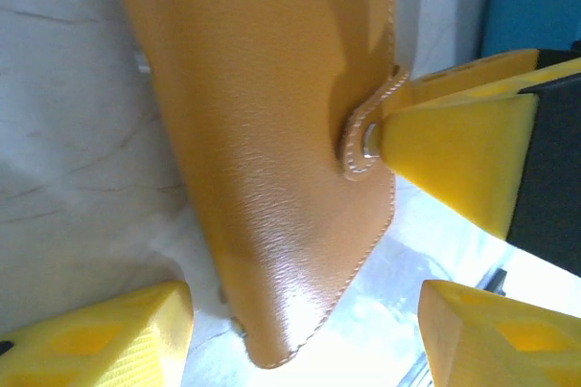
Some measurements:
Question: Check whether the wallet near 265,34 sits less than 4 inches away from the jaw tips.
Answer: Yes.

